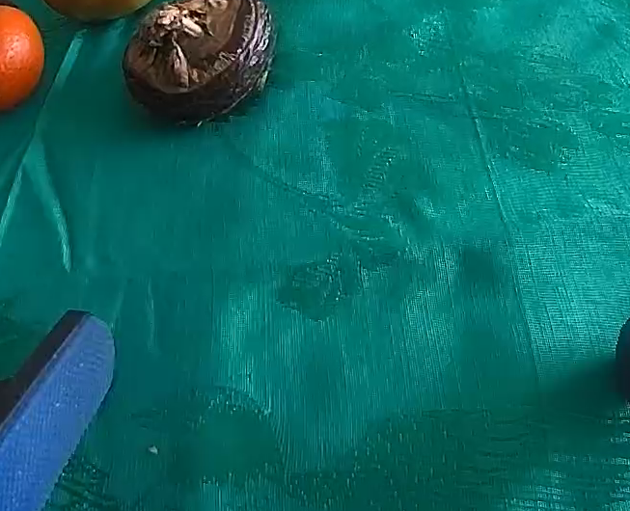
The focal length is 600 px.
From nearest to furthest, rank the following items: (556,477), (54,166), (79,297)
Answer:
(556,477), (79,297), (54,166)

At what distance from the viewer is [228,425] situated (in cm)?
10.9

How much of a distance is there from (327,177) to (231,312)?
3.9 cm

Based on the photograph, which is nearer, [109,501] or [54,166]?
[109,501]

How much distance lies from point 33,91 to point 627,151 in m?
0.168

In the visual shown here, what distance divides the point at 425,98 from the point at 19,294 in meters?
0.112

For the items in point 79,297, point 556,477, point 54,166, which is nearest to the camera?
point 556,477

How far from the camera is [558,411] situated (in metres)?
0.105

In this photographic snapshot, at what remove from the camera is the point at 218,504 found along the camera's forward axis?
0.101 metres

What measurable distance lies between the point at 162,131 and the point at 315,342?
2.76 inches

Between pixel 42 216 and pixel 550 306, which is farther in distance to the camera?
pixel 42 216

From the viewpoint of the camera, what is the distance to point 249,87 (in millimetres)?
142

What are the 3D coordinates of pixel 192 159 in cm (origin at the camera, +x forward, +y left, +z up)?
(14.3, 3.0, 2.3)

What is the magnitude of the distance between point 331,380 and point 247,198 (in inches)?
1.86

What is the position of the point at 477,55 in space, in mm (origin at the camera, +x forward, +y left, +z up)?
(156, -46, 56)

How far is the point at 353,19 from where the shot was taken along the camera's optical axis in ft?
0.549

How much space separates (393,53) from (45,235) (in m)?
0.105

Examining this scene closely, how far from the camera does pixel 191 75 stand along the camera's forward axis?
0.442ft

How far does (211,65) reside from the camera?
134 mm

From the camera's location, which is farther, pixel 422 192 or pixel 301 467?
pixel 422 192

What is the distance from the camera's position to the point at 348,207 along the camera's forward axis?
0.133 m

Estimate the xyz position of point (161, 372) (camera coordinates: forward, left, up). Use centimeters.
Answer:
(11.5, 3.0, -2.4)

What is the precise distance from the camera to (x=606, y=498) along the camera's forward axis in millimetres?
95
